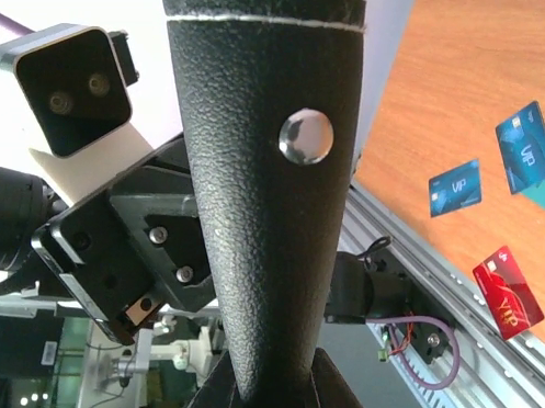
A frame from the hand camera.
Where would the red card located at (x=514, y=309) be in the camera's coordinate system (x right, y down, z forward)? Give x, y, z in centimetres. Answer: 24.6, 9.5, 43.3
